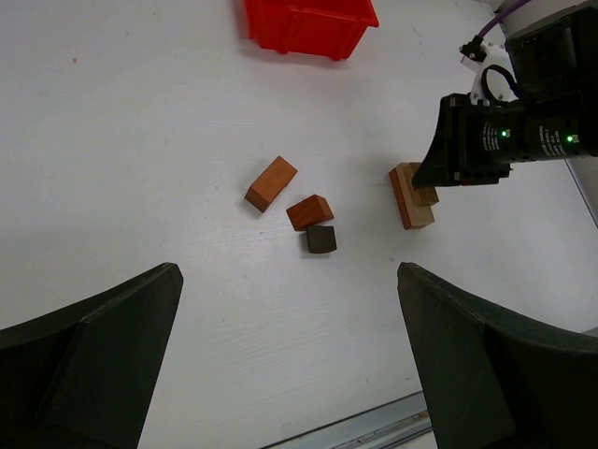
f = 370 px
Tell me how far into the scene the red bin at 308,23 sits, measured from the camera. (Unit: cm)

49.1 centimeters

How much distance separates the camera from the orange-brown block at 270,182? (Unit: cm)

41.6 centimeters

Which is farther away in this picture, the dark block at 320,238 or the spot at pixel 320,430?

the dark block at 320,238

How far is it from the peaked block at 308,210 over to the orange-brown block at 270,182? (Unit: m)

0.057 meters

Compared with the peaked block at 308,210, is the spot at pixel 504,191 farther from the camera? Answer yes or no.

yes

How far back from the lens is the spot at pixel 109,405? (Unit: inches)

3.8 inches

